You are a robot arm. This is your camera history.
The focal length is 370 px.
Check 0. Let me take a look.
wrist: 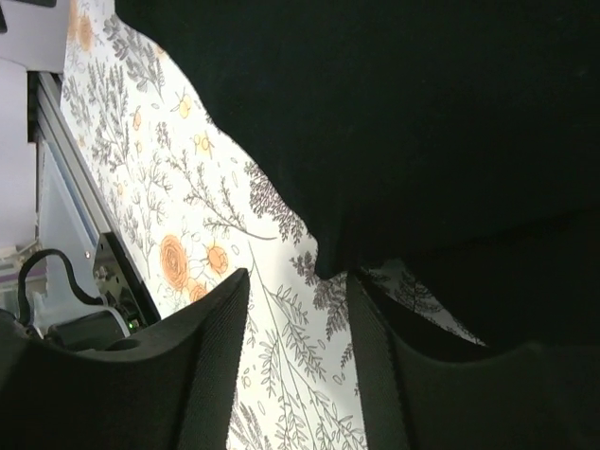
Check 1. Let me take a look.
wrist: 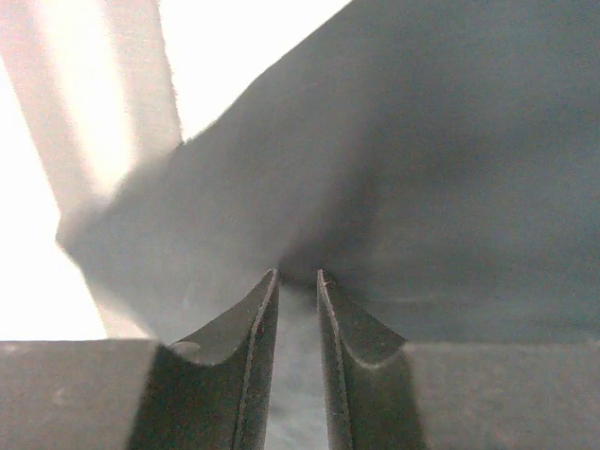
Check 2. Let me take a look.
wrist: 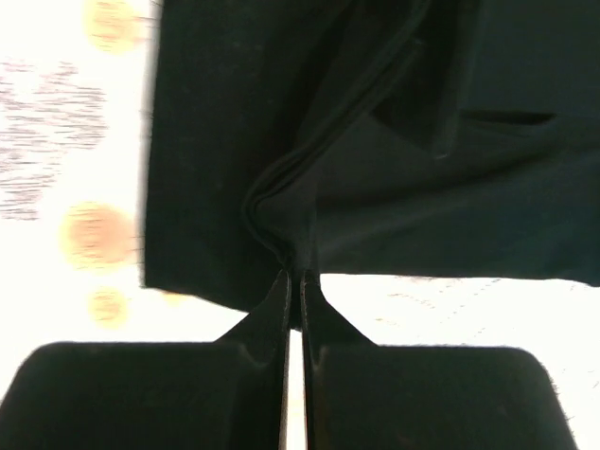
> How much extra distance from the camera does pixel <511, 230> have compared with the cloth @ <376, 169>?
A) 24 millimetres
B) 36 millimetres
B)
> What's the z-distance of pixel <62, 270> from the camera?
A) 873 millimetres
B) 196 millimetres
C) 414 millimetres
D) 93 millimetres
B)
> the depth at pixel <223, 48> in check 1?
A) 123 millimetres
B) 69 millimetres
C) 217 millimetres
A)
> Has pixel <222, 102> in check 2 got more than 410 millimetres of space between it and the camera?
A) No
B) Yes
A)
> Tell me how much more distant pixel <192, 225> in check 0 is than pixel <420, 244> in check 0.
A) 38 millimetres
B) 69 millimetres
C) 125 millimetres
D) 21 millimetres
C)
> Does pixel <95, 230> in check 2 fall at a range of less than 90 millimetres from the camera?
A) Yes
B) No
B)
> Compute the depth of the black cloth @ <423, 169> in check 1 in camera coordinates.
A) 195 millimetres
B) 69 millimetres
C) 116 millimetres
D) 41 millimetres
C)
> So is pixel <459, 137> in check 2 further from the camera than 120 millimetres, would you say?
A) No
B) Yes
B)
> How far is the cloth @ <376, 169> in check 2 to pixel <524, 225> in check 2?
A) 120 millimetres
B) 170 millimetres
A)
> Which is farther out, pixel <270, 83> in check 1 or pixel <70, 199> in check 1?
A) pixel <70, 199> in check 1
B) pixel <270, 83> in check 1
A)
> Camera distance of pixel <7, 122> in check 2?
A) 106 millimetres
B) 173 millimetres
B)
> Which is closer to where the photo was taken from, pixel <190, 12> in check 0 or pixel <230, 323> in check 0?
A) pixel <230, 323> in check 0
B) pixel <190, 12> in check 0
A)
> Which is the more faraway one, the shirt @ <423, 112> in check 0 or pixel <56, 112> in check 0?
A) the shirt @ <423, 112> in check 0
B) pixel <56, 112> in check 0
B)
